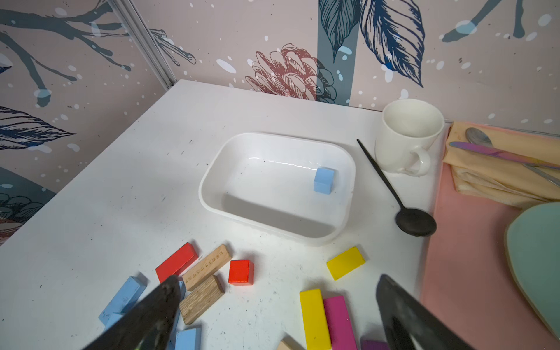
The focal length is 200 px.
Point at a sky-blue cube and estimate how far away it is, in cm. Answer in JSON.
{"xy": [185, 337], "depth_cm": 26.3}
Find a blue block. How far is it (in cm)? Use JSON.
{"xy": [325, 174], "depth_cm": 34.7}
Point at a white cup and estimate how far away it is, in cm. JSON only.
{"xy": [411, 128], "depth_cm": 33.6}
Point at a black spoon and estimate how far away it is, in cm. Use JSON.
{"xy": [415, 221], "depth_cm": 29.3}
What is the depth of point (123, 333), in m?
0.062
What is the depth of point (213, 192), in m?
0.361
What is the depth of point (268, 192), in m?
0.380
